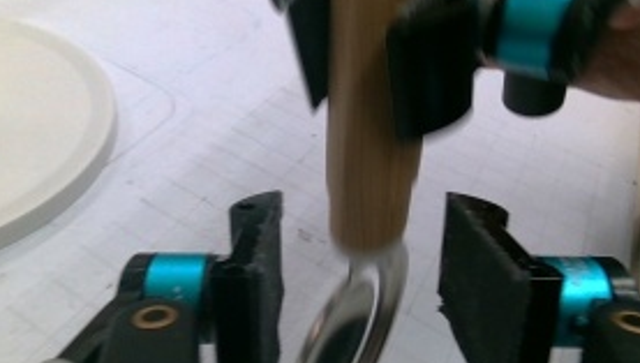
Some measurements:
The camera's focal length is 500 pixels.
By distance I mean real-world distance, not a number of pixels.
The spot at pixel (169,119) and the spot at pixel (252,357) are 25 centimeters apart.
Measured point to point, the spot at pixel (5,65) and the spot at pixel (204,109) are 12 centimeters apart.
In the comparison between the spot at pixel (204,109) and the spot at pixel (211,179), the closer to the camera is the spot at pixel (211,179).
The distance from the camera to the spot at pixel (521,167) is 34 centimeters.
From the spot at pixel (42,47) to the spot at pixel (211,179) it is 15 centimeters.
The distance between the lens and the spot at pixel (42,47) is 32 centimeters.
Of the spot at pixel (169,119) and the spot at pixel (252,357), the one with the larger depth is the spot at pixel (169,119).
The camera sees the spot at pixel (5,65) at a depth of 30 centimeters.
